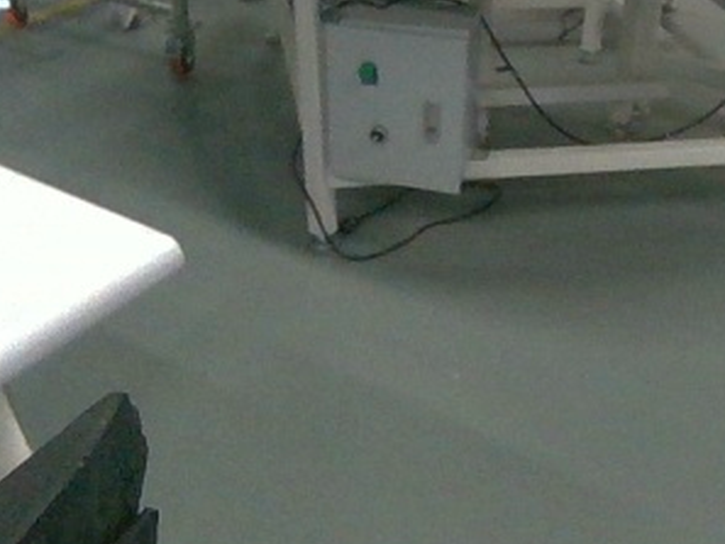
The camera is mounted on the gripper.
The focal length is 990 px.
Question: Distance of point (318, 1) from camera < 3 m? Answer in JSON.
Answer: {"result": true}

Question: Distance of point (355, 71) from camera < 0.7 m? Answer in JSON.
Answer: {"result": false}

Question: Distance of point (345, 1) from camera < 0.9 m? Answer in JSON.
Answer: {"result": false}

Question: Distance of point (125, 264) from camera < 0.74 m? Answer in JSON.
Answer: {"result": true}

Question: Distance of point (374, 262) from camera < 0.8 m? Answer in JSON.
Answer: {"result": false}

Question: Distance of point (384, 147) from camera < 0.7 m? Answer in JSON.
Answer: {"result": false}

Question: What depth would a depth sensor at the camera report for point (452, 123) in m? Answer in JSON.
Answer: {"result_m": 1.74}

